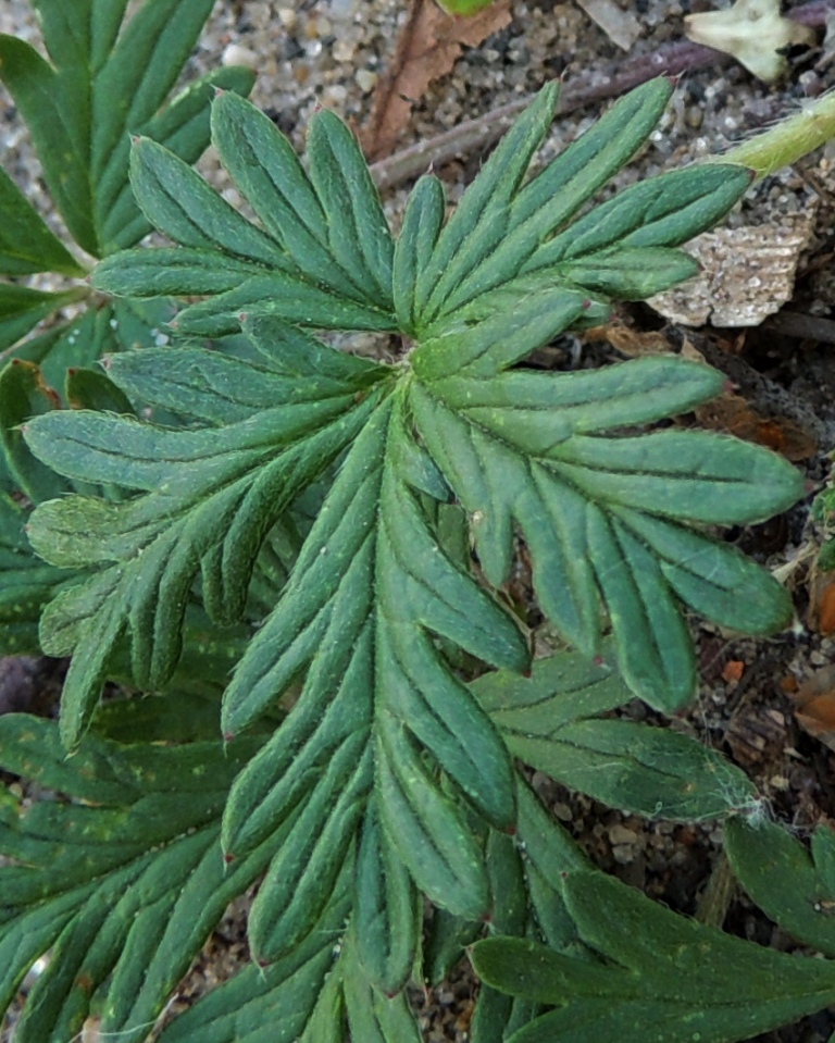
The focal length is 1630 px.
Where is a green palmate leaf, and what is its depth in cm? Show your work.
Pixel: (375, 692)
Edges: (375, 975), (384, 405)
Size in pixels = √((384 − 375)² + (975 − 405)²) = 570 px
Real size ≈ 2.5 cm
Depth = focal length × real size / size in pixels = 1630 × 2.5 / 570 = 7.1 cm
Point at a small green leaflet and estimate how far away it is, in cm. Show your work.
Pixel: (179, 499)
Edges: (52, 653), (323, 346)
Size in pixels = √((323 − 52)² + (653 − 346)²) = 409 px
Real size ≈ 1.9 cm
Depth = focal length × real size / size in pixels = 1630 × 1.9 / 409 = 7.6 cm
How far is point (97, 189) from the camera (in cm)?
10.2
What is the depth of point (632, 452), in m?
0.068
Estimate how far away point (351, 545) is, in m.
0.074
